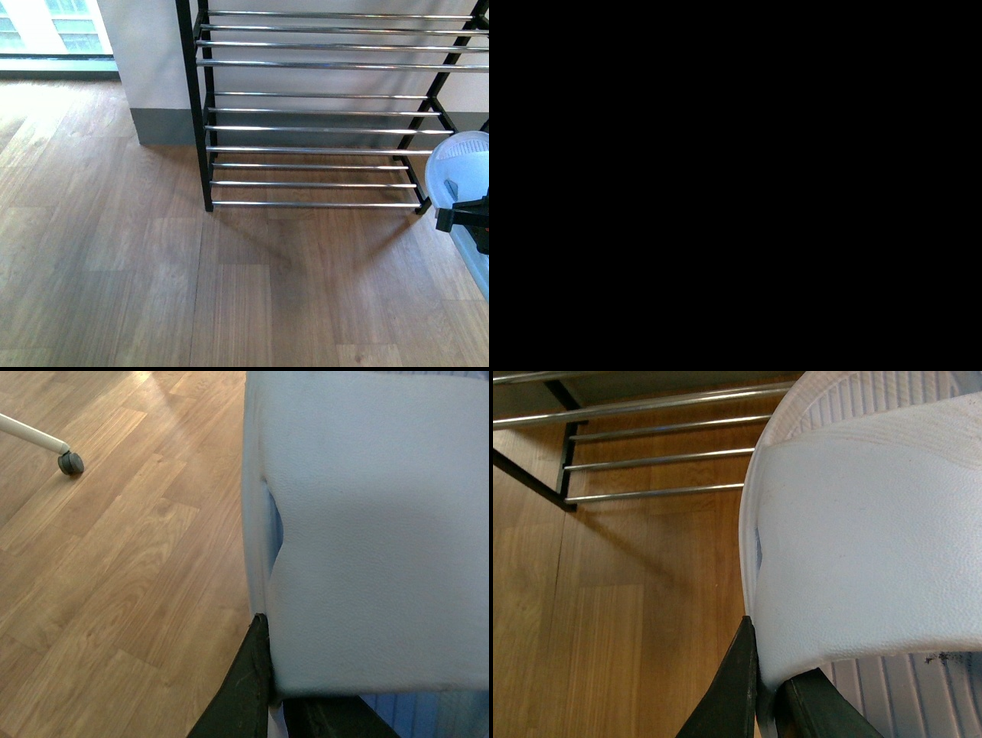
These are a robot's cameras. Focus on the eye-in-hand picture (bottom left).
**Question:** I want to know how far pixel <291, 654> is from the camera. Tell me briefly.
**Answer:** The camera is 67 mm from pixel <291, 654>.

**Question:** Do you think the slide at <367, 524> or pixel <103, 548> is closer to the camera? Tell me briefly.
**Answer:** That would be the slide at <367, 524>.

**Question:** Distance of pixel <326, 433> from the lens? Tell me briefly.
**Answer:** Somewhere near 78 mm.

